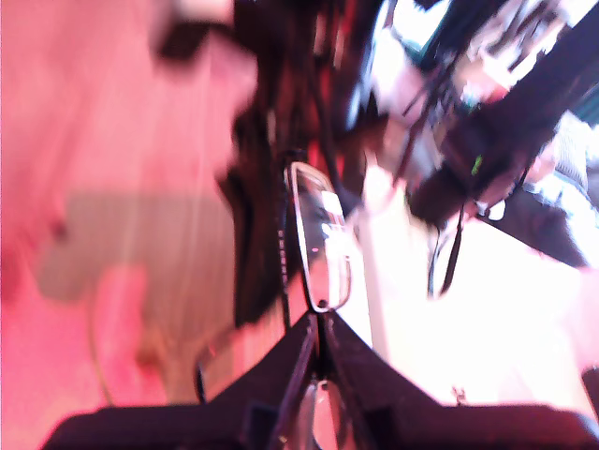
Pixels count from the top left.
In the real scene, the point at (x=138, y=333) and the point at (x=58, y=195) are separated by 110 millimeters, point to point.
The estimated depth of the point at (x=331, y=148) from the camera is 188 millimeters.
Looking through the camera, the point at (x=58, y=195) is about 288 millimeters away.
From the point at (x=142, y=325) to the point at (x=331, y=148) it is 172 millimeters.
